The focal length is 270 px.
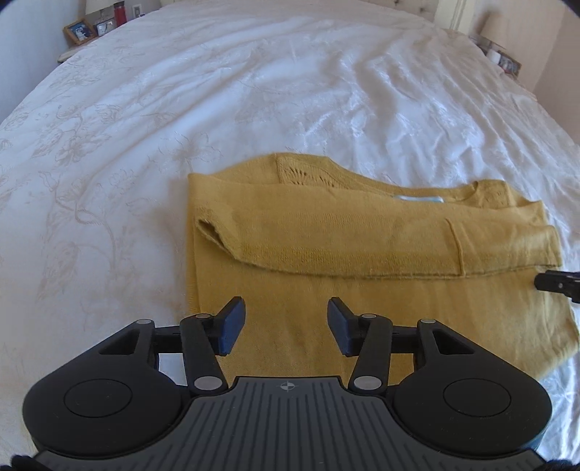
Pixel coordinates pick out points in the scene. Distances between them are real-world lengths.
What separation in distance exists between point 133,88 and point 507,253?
527 millimetres

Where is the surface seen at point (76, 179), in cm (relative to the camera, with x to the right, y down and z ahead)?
(-22.2, -6.4, 21.3)

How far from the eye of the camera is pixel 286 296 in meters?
0.176

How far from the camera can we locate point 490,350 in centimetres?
15.8

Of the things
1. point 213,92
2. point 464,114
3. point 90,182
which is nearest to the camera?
point 90,182

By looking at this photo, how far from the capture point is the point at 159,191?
212 millimetres

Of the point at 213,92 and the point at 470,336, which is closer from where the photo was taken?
the point at 470,336

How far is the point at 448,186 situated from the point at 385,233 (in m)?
0.122

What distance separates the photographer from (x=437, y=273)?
19.2cm

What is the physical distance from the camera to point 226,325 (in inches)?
4.00

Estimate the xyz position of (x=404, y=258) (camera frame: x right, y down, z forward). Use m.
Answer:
(0.092, 0.014, 0.197)

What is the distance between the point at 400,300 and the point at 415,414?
0.471ft

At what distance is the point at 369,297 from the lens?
179 millimetres

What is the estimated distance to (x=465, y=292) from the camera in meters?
0.185

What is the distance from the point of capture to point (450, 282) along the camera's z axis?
18.9 centimetres

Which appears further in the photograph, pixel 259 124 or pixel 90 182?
pixel 259 124

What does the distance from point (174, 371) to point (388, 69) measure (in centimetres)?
57.9

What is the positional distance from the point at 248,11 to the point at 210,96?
61.0 centimetres

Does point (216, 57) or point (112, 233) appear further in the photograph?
point (216, 57)

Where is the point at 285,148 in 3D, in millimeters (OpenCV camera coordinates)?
(-2, -89, 252)

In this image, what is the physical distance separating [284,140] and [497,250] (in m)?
0.244

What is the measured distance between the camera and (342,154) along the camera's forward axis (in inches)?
10.14

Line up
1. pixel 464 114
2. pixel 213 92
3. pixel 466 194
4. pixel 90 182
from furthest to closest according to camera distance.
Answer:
pixel 464 114
pixel 213 92
pixel 466 194
pixel 90 182
